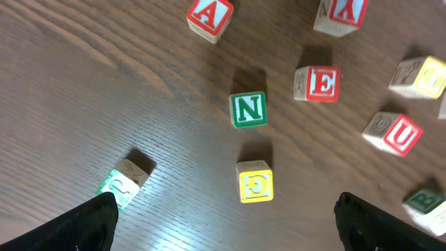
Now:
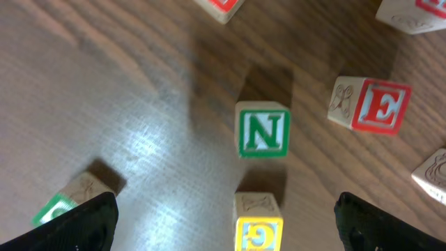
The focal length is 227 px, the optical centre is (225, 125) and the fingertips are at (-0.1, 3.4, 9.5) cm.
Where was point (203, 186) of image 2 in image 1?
[212, 160]
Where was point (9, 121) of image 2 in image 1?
[70, 127]
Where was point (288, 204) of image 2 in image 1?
[276, 167]
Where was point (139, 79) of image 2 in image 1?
[160, 87]
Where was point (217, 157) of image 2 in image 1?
[220, 136]
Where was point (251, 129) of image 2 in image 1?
[240, 107]
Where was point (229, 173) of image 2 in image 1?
[230, 147]
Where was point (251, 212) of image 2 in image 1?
[248, 169]
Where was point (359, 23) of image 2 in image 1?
[304, 33]
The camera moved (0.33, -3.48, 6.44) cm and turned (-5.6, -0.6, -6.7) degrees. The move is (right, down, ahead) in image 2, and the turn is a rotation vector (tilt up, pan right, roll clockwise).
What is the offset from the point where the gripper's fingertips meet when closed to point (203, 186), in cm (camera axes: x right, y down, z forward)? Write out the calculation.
In image 1: (212, 160)
Lens distortion: small
Without the rotation = (212, 160) rotated by (5.6, 0.6, 6.7) degrees = (212, 136)
Shift in y = 136 - 186 = -50 px
Pixels from centre = 136 - 125 = 11 px
Depth = (focal length · move down - pixels from centre · move ahead) / shift = (227 · (-3.48) - 11 · 6.44) / (-50) = (-789.96 - 70.84) / (-50) = -860.8 / (-50) = 17.2 cm
Right of the camera = (x - centre x) · depth / focal length = (203 - 225) · 17.2 / 227 = -1.7 cm
Down from the camera = (y - centre y) · depth / focal length = (186 - 125) · 17.2 / 227 = 4.6 cm
From the fingertips = (right, down, depth) - fingertips = (-1.7, 4.6, 17.2) - (-0.1, 3.4, 9.5) = (-1.6, 1.2, 7.7) cm
Between the fingers? no
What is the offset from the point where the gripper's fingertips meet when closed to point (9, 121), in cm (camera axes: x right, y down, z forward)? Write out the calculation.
In image 1: (70, 127)
Lens distortion: small
Without the rotation = (70, 127) rotated by (5.6, 0.6, 6.7) degrees = (74, 87)
Shift in x = 74 - 9 = 65 px
Pixels from centre = 74 - 225 = -151 px
Depth = (focal length · move right - pixels from centre · move ahead) / shift = (227 · 0.33 - (-151) · 6.44) / 65 = (74.91 - (-972.44)) / 65 = 1047.35 / 65 = 16.1 cm
Right of the camera ≈ -15.5 cm
Down from the camera ≈ -0.3 cm
From the fingertips = (right, down, depth) - fingertips = (-15.5, -0.3, 16.1) - (-0.1, 3.4, 9.5) = (-15.4, -3.7, 6.6) cm
Between the fingers? no
